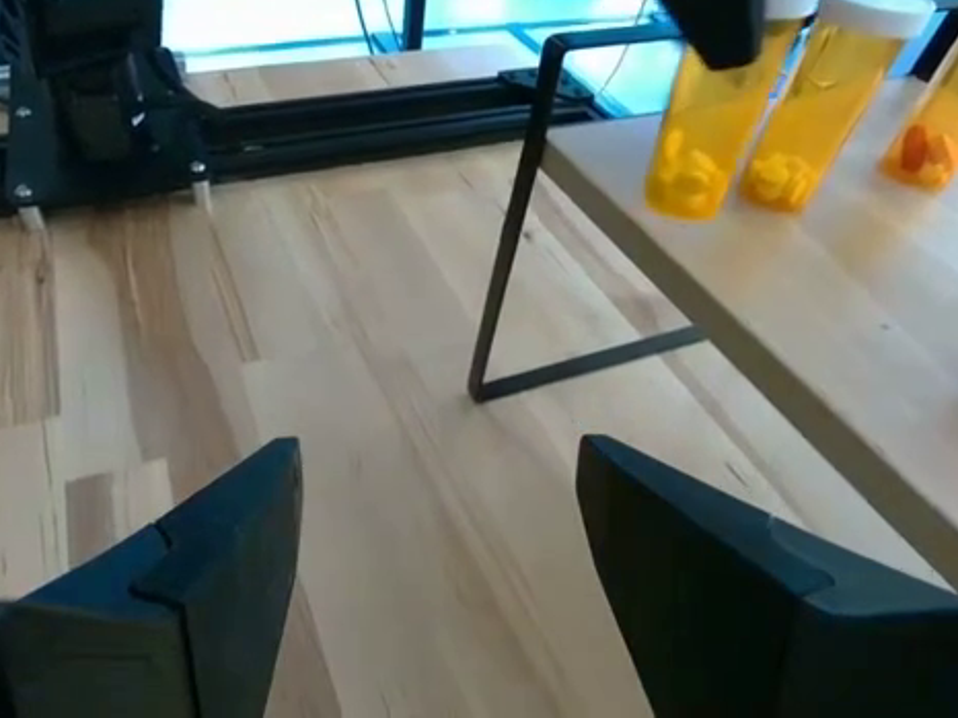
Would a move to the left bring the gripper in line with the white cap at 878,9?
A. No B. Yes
A. No

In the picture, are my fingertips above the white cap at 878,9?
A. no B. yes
A. no

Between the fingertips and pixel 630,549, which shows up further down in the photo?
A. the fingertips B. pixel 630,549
B. pixel 630,549

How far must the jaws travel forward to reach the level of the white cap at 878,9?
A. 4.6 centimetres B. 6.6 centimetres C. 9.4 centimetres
C. 9.4 centimetres

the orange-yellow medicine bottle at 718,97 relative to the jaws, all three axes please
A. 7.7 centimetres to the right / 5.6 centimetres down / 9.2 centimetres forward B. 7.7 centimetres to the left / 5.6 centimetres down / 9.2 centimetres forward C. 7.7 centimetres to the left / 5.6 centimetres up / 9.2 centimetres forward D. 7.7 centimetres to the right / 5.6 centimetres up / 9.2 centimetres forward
D. 7.7 centimetres to the right / 5.6 centimetres up / 9.2 centimetres forward

